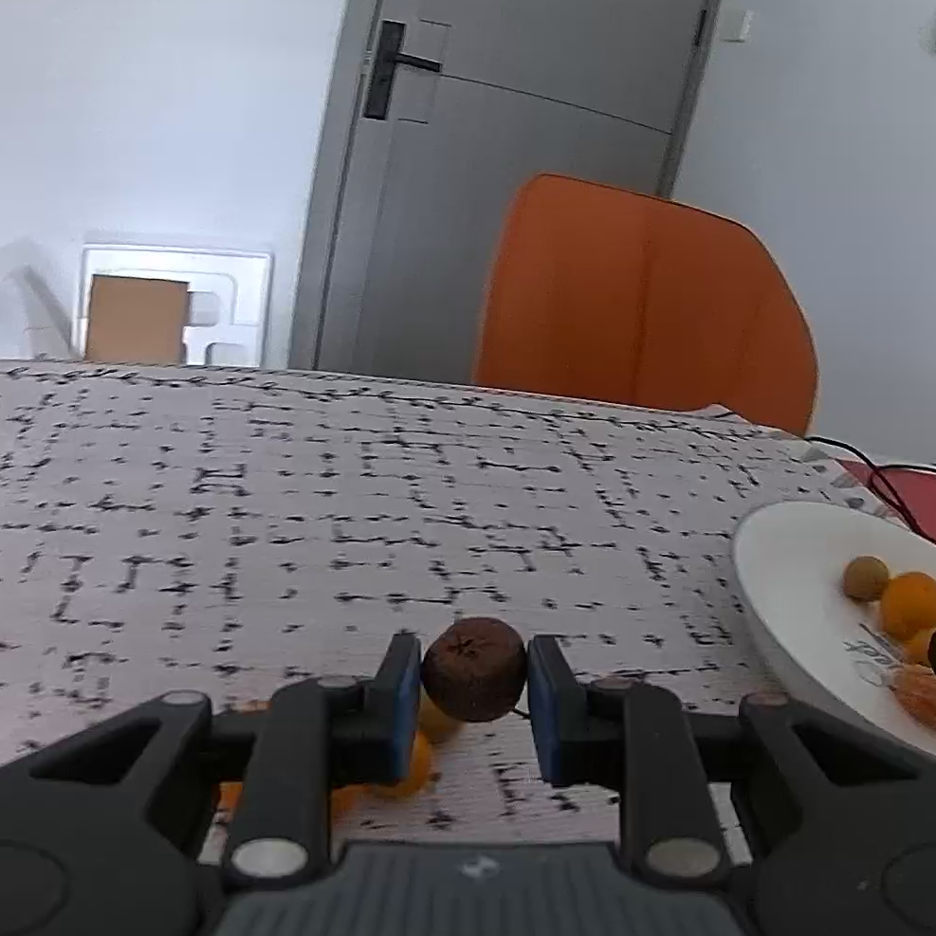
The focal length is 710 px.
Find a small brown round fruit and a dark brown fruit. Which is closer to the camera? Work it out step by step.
Small brown round fruit: at (866, 577), depth ≈ 34.3 cm
Dark brown fruit: at (476, 662), depth ≈ 13.1 cm
Compare the depths: 13.1 < 34.3
Closer to the camera: dark brown fruit
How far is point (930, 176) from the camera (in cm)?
90.2
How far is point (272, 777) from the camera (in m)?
0.073
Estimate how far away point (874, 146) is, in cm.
101.3
